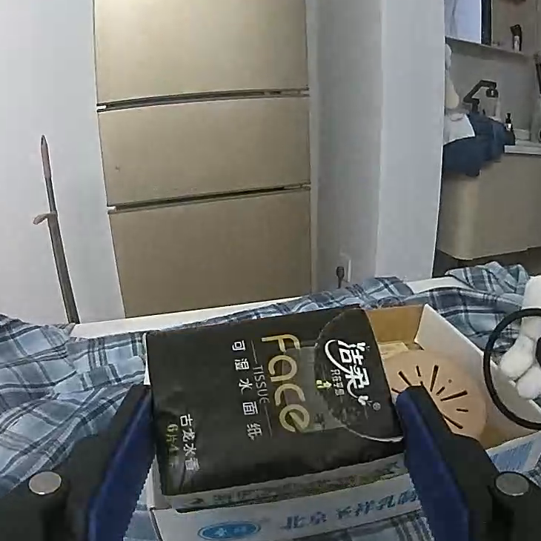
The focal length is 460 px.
Could you check which is nearer to the camera, the white plush toy at (528,359) or the open cardboard box at (516,445)? Tell me briefly. Answer: The nearer one is the white plush toy.
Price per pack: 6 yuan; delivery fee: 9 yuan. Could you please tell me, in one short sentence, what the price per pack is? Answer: The price per pack is 6 yuan.
Jaw opening for the black tissue pack at (272,401)? [inches] Tell me briefly. Answer: Approximately 2.4 inches.
What's the depth of the black tissue pack at (272,401) in this frame? [inches] Tell me briefly. Answer: Its depth is about 4.5 inches.
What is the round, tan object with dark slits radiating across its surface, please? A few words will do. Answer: A round, slotted disc or lid
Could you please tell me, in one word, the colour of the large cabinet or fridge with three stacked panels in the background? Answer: Beige
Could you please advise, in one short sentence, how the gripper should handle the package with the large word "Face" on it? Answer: Please grip it gently by its sides so the soft pack isn't crushed.
